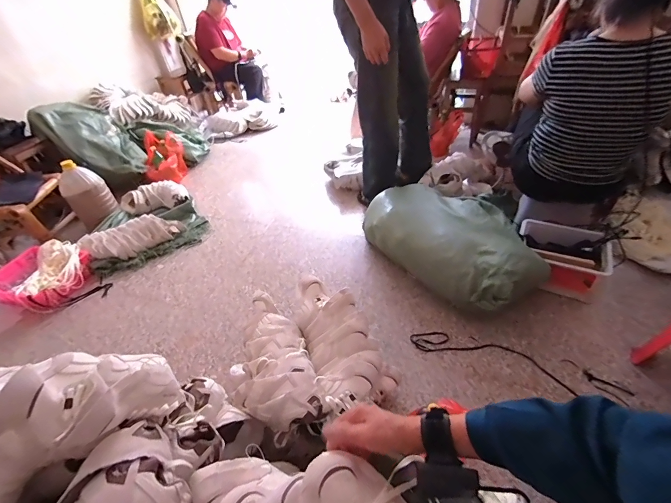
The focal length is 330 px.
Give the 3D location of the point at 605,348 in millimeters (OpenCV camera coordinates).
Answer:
(872, 314, 1062)

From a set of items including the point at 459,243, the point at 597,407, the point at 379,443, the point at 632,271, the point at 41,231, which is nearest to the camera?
the point at 597,407

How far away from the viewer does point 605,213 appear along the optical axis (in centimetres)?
126.7

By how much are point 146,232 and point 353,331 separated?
114.9 centimetres

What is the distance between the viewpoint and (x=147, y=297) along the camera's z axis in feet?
4.448

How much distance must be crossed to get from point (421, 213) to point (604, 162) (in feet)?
2.093

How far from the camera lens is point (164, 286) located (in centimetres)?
138.9

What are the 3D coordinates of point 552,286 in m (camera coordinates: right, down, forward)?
(0.790, 0.128, 1.197)

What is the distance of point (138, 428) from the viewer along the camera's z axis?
0.502 metres

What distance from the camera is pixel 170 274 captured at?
1438 millimetres

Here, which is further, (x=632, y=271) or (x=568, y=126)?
(x=632, y=271)

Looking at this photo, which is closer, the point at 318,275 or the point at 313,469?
the point at 313,469

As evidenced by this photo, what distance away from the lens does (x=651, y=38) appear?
0.897 meters

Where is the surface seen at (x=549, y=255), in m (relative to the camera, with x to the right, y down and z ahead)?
(0.722, 0.013, 1.109)

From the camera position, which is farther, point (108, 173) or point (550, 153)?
point (108, 173)

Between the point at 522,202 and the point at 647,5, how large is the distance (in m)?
0.655

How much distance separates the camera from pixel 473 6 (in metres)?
2.068

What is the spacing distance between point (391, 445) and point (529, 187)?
4.026ft

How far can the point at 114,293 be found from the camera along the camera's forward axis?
4.529ft

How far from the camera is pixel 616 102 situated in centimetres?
102.5

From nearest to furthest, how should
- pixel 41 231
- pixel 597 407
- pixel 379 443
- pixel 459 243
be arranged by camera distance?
1. pixel 597 407
2. pixel 379 443
3. pixel 459 243
4. pixel 41 231

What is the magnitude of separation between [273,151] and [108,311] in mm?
1598

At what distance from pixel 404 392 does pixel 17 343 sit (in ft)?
4.506
